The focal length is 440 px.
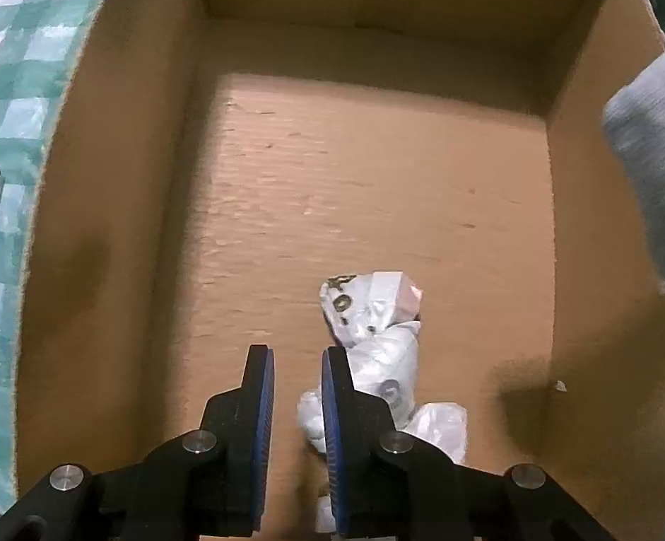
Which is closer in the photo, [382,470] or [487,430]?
[382,470]

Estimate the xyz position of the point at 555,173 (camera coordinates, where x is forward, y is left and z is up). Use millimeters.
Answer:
(228, -133, 55)

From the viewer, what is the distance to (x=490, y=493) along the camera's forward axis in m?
0.072

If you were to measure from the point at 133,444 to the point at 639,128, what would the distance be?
22.3cm

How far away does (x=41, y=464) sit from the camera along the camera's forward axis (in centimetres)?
10.2

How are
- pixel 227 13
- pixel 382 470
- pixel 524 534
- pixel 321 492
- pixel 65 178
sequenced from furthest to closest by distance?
pixel 227 13 → pixel 321 492 → pixel 65 178 → pixel 382 470 → pixel 524 534

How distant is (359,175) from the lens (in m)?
0.223

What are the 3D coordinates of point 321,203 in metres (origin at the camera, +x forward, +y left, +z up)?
(0.219, 0.005, 0.034)

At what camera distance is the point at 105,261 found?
14.7cm

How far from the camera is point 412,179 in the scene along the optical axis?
22.5 centimetres

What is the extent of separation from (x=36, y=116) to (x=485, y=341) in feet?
0.963

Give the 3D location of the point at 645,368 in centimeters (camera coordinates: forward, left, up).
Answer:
(14.5, -13.3, -4.3)

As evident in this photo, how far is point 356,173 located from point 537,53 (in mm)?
147

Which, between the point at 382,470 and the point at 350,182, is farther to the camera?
the point at 350,182

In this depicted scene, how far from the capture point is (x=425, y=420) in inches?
6.98

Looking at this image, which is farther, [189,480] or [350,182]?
[350,182]

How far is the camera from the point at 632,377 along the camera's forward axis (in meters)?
0.152

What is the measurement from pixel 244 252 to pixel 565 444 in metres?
0.196

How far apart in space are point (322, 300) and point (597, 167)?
15.5 cm

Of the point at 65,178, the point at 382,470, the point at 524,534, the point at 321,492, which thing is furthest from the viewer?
the point at 321,492

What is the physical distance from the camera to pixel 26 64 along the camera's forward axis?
0.697 feet

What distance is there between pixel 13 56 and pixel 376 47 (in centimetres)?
24.8

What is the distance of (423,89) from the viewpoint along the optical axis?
233 millimetres
